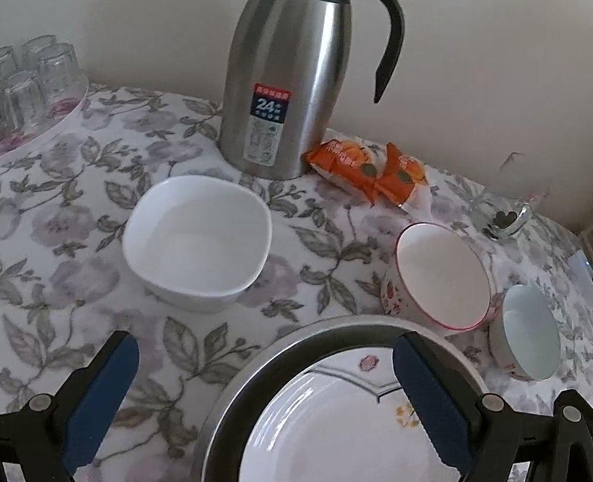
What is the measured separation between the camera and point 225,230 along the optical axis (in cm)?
29.2

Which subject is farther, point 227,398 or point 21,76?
point 21,76

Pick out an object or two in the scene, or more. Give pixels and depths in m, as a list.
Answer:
- patterned plate (350, 473): 0.189 m
- square white bowl (198, 242): 0.295 m
- floral tablecloth (1, 262): 0.220 m
- steel pan (212, 415): 0.161 m

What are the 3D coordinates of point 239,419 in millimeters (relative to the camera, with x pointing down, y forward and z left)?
(103, 165, 31)

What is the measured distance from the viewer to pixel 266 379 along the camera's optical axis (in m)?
0.183

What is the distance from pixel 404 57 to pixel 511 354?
15.82 inches

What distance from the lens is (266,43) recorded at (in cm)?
25.9

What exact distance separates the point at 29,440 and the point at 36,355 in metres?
0.217

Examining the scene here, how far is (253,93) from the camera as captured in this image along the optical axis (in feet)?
0.958

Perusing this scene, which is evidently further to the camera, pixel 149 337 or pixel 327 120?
pixel 327 120

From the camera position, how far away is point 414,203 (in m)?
0.375

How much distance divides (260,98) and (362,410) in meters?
0.286

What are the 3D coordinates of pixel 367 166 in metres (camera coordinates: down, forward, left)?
(-0.089, 0.376, -0.086)

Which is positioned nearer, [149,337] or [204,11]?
[149,337]

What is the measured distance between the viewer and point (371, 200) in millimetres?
370

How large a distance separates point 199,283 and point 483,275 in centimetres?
27.4

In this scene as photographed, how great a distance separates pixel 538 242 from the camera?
462mm

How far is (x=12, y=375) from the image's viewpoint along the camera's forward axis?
0.171 m
